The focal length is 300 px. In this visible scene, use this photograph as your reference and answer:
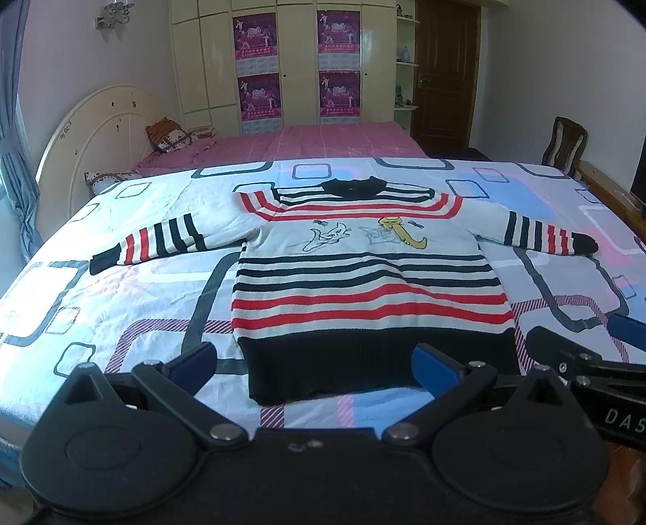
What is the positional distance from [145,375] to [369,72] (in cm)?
295.0

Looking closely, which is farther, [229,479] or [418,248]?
[418,248]

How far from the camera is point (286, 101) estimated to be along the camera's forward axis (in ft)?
7.959

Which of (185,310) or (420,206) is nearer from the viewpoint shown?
(185,310)

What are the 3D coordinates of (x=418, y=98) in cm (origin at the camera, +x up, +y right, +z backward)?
(195.2, 113.8, -280.3)

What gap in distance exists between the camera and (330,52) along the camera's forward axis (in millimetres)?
2140

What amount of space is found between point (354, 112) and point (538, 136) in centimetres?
179.3

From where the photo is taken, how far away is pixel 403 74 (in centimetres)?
256.5

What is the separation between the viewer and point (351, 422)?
0.921ft

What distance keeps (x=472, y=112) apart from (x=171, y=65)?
332.7 centimetres

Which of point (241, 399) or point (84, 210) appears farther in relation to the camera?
point (84, 210)

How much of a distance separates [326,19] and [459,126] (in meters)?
2.024

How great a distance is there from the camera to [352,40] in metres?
2.069

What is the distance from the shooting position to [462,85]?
2686 millimetres

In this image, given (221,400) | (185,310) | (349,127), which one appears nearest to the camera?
(221,400)

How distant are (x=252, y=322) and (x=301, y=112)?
263.9cm

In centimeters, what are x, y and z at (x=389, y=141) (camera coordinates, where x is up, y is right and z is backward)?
(83.8, 46.1, -173.2)

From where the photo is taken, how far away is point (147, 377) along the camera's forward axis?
80mm

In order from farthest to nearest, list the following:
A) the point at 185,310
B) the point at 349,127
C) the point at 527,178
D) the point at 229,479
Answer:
the point at 349,127 > the point at 527,178 > the point at 185,310 > the point at 229,479

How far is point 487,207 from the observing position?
619mm

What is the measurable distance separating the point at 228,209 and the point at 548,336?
1.951 feet

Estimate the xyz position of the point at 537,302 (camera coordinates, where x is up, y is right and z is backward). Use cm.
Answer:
(-4.6, 35.3, -38.5)

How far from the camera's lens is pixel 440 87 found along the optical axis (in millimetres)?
2715
